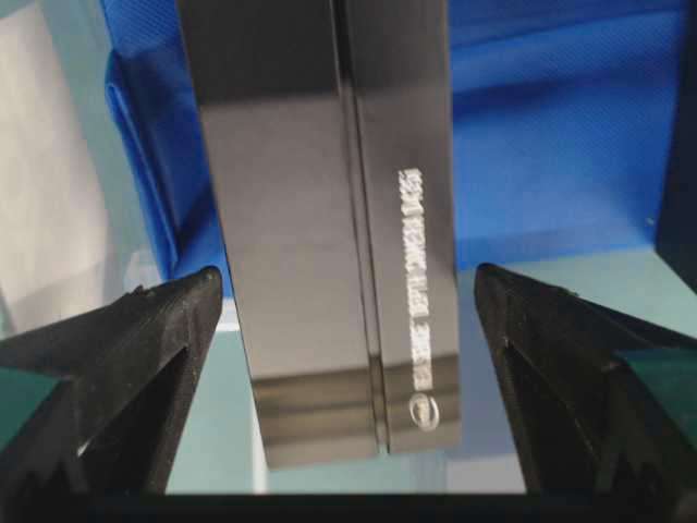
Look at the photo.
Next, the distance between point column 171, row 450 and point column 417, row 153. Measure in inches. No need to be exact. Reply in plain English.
Somewhere around 3 in.
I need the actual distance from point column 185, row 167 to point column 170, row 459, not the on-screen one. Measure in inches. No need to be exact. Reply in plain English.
Around 5 in.
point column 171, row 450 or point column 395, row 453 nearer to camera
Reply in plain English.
It looks like point column 171, row 450 is nearer.
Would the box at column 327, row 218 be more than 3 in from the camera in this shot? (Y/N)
Y
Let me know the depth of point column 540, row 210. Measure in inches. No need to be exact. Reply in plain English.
About 10 in.
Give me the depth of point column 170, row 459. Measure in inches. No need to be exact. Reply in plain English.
The depth is 5 in.
